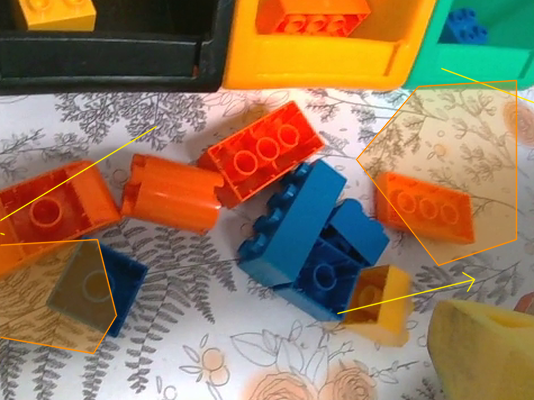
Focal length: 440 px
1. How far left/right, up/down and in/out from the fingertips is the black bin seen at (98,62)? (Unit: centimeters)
Left 5.0 cm, up 2.6 cm, forward 13.1 cm.
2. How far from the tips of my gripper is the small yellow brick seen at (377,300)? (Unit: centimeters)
15.2 cm.
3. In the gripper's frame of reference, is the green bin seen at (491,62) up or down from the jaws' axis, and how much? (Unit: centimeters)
Up 0.7 cm.
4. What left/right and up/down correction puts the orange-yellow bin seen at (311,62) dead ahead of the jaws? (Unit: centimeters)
Right 5.7 cm, up 1.8 cm.
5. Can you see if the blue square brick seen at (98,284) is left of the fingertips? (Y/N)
Y.
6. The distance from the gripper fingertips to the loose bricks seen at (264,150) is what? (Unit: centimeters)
15.4 cm.
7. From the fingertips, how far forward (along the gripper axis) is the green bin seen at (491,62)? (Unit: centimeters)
21.8 cm.
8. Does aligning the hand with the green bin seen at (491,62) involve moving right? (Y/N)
Y.
